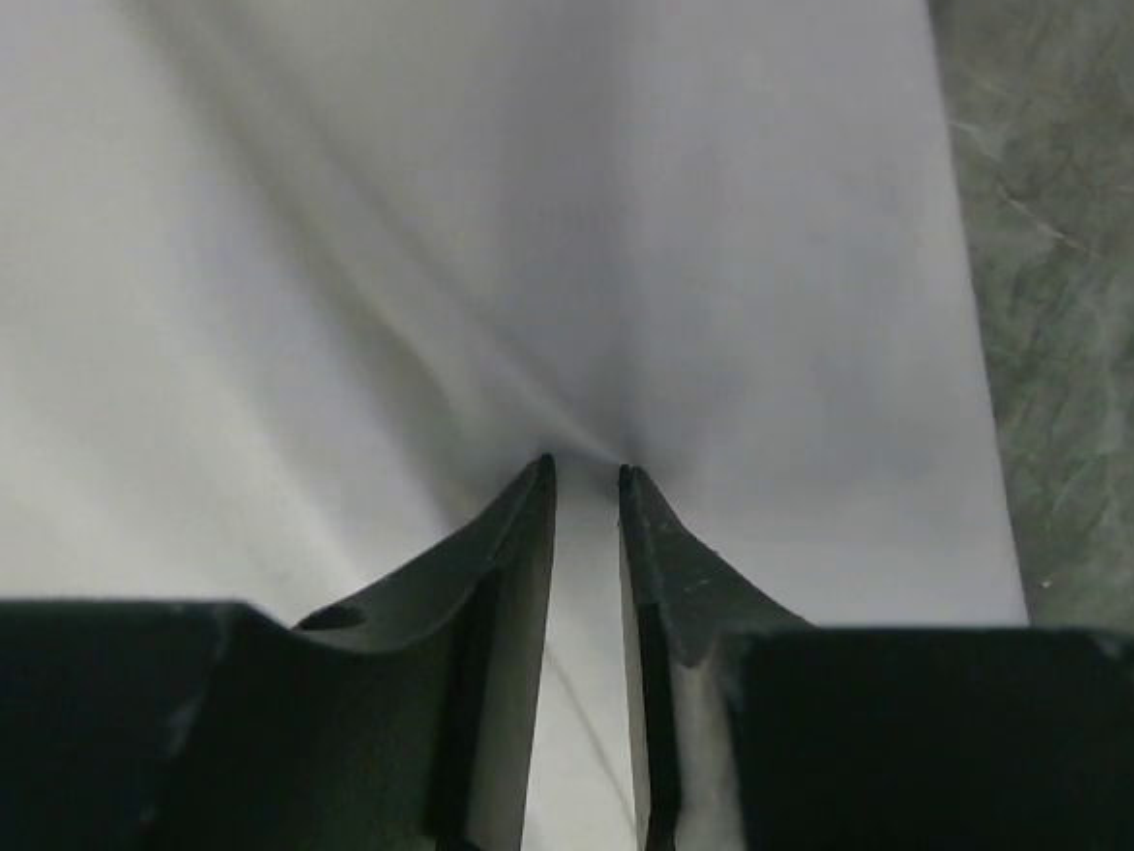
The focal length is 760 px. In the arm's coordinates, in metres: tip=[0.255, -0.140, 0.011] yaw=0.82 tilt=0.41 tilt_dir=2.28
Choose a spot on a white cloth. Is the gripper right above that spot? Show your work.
White cloth: pixel (384, 211)
Going straight down, the gripper lands at: (586, 469)
Error right in the picture ≈ -0.033 m
Error up in the picture ≈ 0.053 m
Picture right, in the arm's axes = (cos(yaw), sin(yaw)) = (cos(0.82), sin(0.82)) = (0.682, 0.731)
Picture up, in the arm's axes = (-sin(yaw), cos(yaw)) = (-0.731, 0.682)
Move = error right × picture right + error up × picture up = -0.033 × (0.682, 0.731) + 0.053 × (-0.731, 0.682) = (-0.061, 0.012) m
New position = tip + move = (0.255, -0.140) + (-0.061, 0.012) = (0.194, -0.128) m
Length of the move = √((-0.061)² + 0.012²) = 0.062 m
Lined up (within 0.02 m)? 0.062 ≥ 0.02, so no
